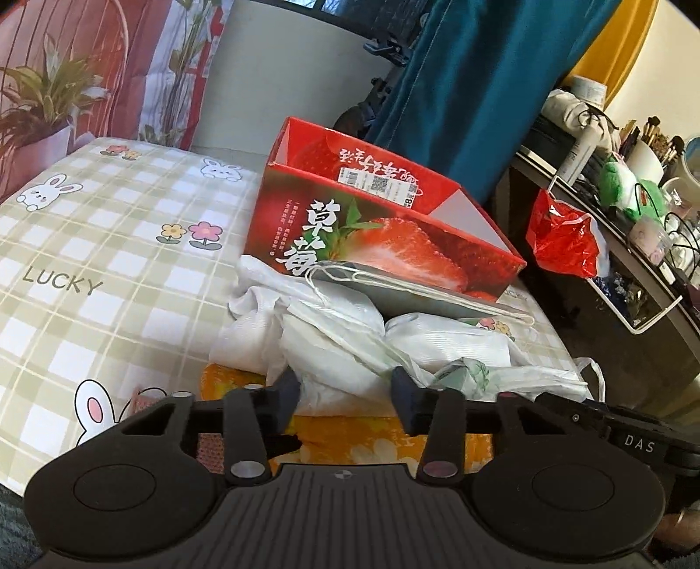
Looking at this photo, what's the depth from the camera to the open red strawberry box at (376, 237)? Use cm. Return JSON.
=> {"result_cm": 30.7}
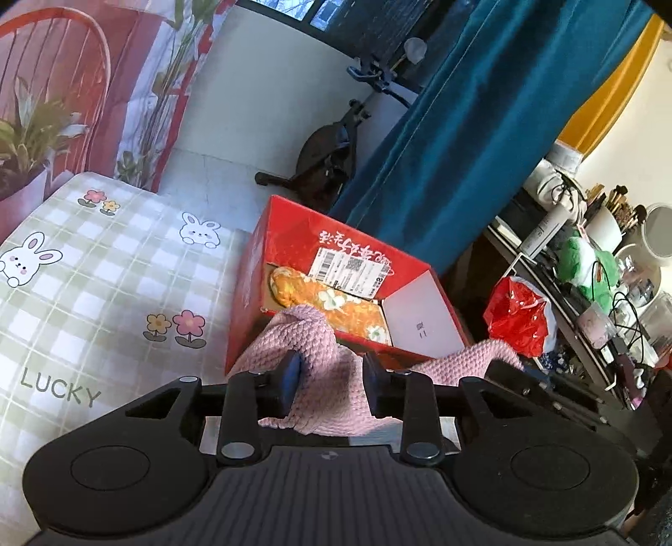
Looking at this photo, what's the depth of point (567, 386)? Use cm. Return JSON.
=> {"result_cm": 20.2}
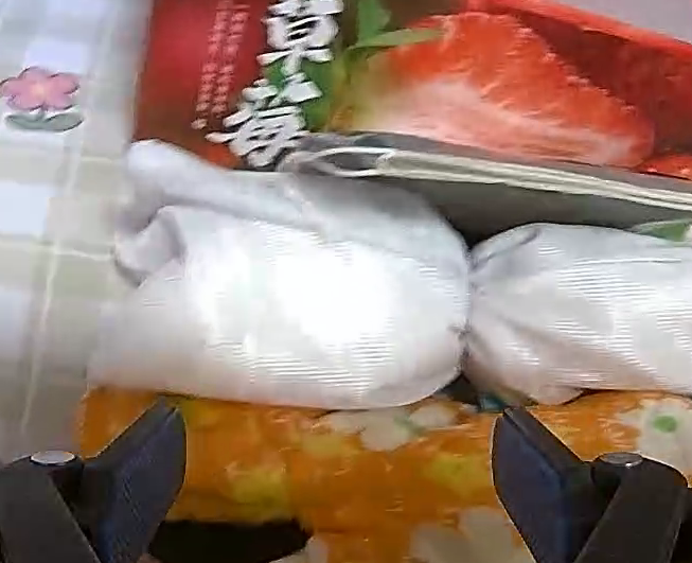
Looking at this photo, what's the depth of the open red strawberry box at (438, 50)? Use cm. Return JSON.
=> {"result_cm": 31.6}
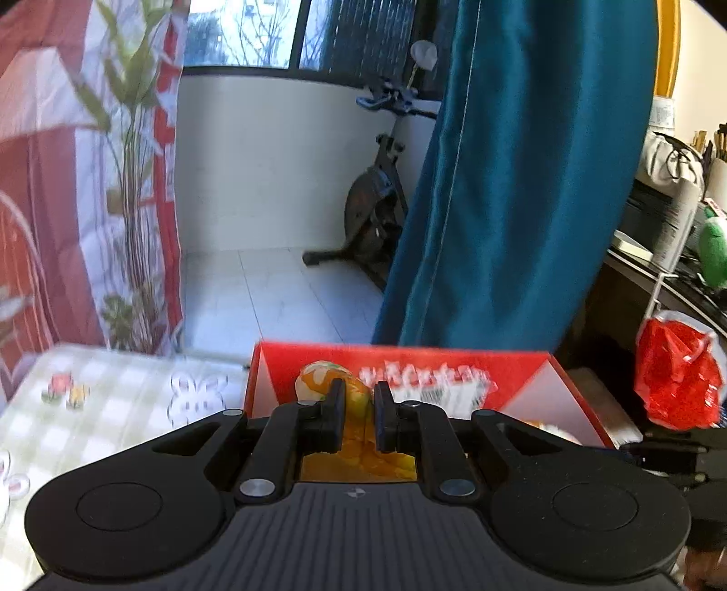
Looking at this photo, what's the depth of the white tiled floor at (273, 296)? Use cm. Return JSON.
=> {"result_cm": 153.9}
